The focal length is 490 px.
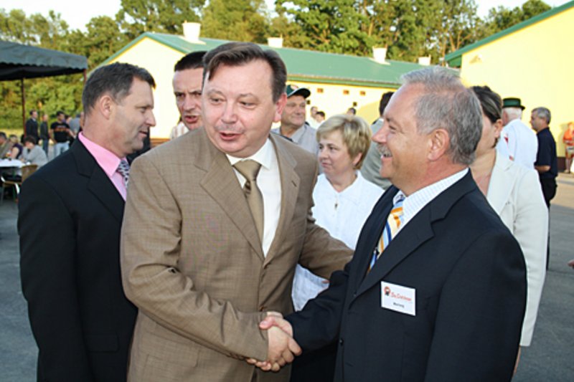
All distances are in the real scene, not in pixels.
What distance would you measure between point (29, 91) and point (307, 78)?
96.1 ft

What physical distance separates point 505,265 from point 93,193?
5.57 ft

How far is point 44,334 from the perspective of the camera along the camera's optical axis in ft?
6.61

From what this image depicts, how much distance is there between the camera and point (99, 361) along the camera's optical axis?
7.13ft

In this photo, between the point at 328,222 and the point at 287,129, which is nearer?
the point at 328,222

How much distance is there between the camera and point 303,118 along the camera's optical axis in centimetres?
604

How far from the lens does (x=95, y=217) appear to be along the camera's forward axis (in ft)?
7.04

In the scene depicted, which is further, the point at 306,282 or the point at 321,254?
the point at 306,282

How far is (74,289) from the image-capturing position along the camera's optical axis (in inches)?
81.1

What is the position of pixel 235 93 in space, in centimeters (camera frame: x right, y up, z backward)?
(-20, 37, -186)

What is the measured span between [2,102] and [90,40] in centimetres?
1172

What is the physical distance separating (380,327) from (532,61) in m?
24.5

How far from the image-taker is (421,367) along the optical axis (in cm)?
161

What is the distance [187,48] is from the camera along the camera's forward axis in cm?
2539

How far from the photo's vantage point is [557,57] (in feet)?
71.8

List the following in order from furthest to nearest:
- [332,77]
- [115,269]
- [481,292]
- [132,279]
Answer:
1. [332,77]
2. [115,269]
3. [132,279]
4. [481,292]

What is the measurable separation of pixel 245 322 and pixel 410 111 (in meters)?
0.98

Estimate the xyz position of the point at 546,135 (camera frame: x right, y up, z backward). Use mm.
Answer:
(4518, 962, -8523)

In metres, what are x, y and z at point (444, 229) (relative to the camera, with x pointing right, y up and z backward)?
(0.52, -0.13, -1.61)

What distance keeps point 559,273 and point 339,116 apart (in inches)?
208

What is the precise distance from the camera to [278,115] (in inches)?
83.5

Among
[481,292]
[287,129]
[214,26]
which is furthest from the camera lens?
[214,26]

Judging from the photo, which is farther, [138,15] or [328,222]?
[138,15]
